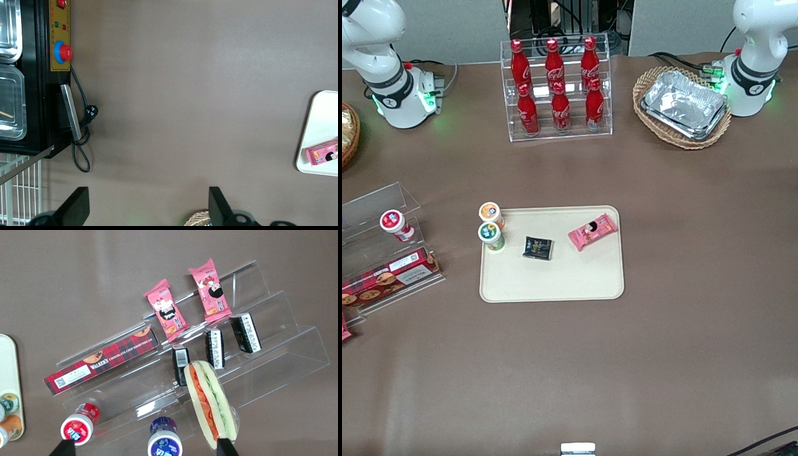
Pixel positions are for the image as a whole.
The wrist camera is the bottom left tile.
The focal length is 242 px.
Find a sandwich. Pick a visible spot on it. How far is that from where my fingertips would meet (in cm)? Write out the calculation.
Where the fingertips would meet: at (148, 440), depth ≈ 15.5 cm
Sandwich: at (211, 404), depth ≈ 38.3 cm
Forward = object depth - fingertip depth = 38.3 - 15.5 = 22.8 cm
Right of the fingertips ≈ 8.6 cm
Down from the fingertips ≈ 2.0 cm
Distance = √(forward² + right² + down²) = √(22.8² + 8.6² + 2.0²) = 24.4 cm
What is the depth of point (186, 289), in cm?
56.9
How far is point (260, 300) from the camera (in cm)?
57.6
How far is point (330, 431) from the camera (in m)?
0.629
